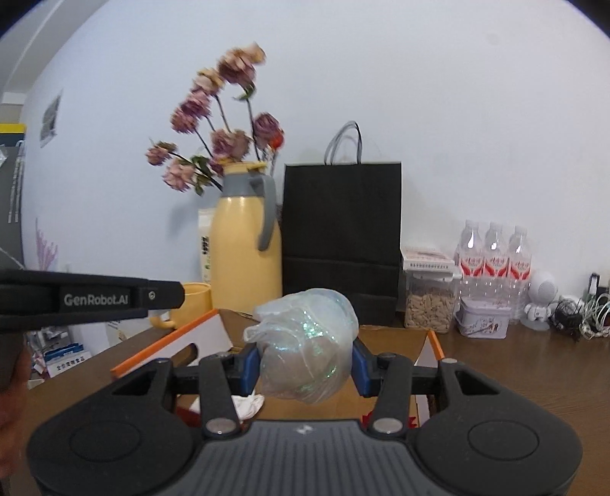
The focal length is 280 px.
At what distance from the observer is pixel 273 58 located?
0.617 m

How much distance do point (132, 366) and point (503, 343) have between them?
0.600 metres

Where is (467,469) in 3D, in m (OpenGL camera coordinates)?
(0.031, -0.037, -0.038)

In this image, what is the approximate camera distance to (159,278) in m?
0.902

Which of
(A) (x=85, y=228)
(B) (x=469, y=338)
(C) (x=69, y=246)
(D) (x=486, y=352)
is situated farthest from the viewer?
(C) (x=69, y=246)

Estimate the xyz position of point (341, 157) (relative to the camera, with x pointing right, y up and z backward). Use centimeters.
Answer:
(8.5, 27.9, -62.7)

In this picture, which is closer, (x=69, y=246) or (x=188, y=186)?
(x=188, y=186)

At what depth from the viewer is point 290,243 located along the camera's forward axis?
0.601 meters

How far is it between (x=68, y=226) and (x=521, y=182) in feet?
6.121

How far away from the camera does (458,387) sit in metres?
0.069

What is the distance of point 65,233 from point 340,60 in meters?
1.548

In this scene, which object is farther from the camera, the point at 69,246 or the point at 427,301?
the point at 69,246

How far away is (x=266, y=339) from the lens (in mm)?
121

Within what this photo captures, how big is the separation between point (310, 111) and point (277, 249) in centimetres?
38.8

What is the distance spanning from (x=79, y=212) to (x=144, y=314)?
143.0 centimetres

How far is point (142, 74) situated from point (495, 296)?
1378 millimetres

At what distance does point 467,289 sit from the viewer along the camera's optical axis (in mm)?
541

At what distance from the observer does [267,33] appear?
601 millimetres

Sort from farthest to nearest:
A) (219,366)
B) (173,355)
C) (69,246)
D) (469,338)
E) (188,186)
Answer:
(69,246) > (188,186) > (469,338) > (173,355) > (219,366)

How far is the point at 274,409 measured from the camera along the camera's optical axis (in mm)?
308

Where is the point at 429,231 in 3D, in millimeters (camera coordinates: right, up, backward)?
(283, 101, -601)

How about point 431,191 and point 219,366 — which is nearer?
point 219,366

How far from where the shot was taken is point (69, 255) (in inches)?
44.72
